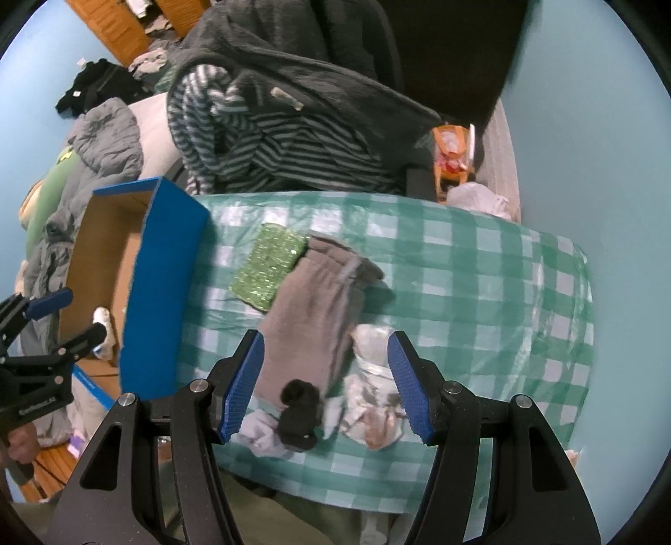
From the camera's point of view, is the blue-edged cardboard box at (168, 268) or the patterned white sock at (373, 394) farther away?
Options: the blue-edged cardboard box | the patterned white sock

the blue-edged cardboard box

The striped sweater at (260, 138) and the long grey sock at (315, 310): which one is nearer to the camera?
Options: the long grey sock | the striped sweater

the long grey sock

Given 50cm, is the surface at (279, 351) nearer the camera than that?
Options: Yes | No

Yes

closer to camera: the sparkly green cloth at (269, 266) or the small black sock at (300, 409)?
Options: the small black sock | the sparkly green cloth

the small black sock

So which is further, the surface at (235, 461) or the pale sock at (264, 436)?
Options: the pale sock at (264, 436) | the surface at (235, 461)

the surface at (235, 461)

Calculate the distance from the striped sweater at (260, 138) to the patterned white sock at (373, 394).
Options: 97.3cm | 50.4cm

50.4cm

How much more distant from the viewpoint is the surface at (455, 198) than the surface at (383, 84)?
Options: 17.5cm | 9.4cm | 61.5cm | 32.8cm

32.8cm

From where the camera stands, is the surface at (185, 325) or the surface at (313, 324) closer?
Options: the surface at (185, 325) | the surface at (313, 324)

the surface at (313, 324)

